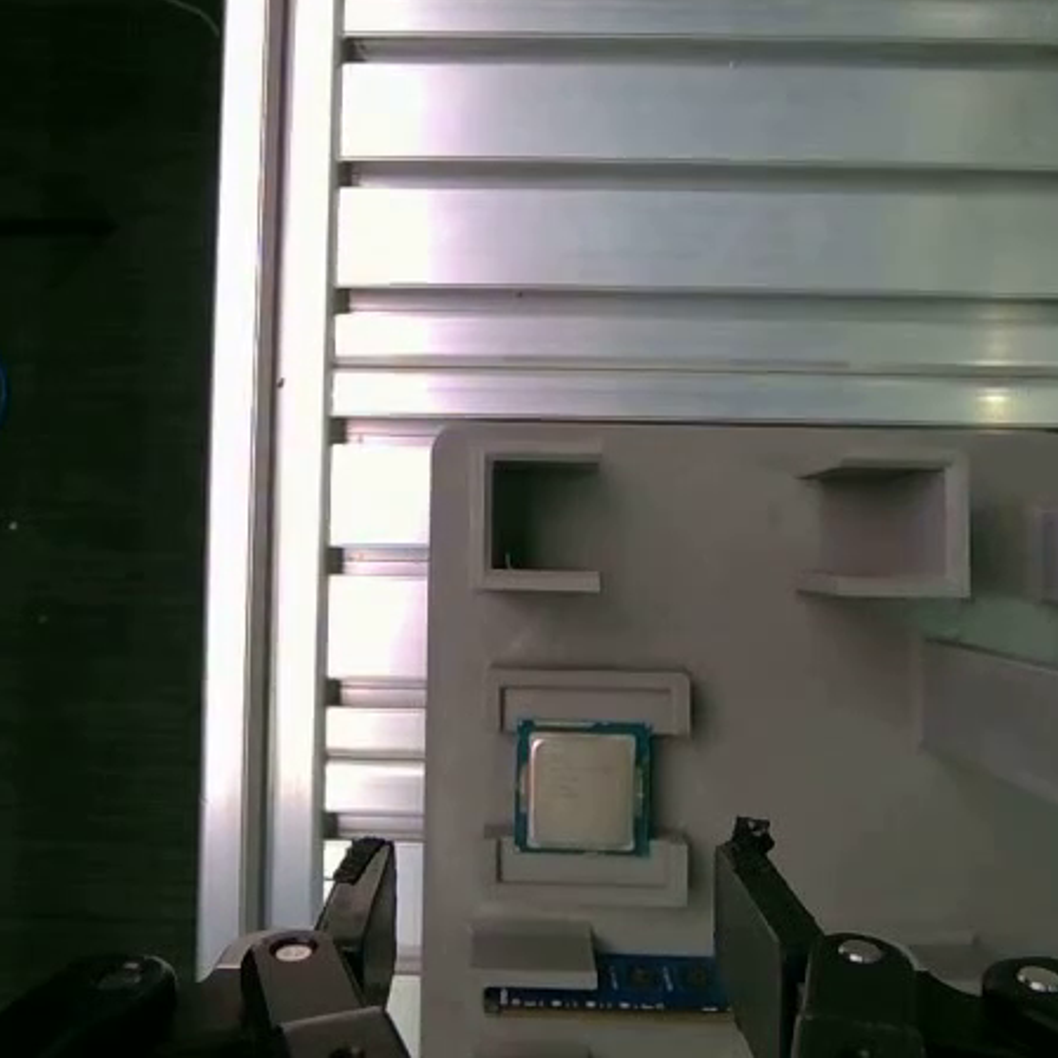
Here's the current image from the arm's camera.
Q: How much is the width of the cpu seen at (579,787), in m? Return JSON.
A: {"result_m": 0.038}
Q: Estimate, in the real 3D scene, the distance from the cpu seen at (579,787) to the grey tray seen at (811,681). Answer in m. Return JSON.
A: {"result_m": 0.075}
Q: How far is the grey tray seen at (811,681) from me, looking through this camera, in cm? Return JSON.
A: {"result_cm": 27.4}
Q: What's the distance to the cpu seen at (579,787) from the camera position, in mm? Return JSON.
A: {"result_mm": 261}
